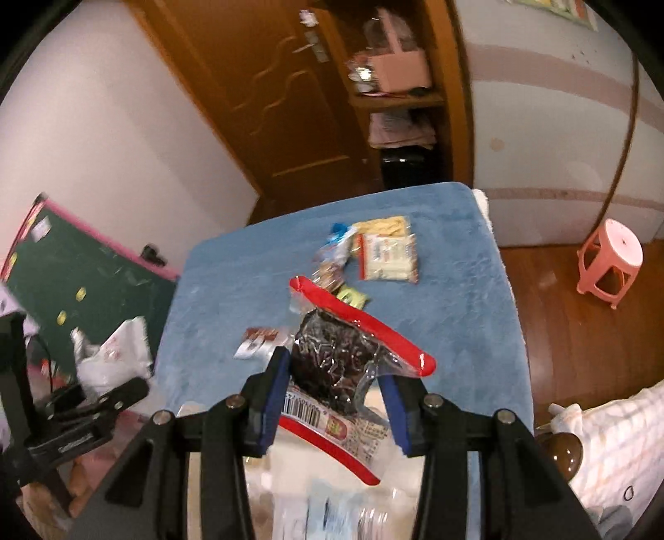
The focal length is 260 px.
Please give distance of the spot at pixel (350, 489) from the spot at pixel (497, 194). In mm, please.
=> 981
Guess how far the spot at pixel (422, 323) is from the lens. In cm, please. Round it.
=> 31
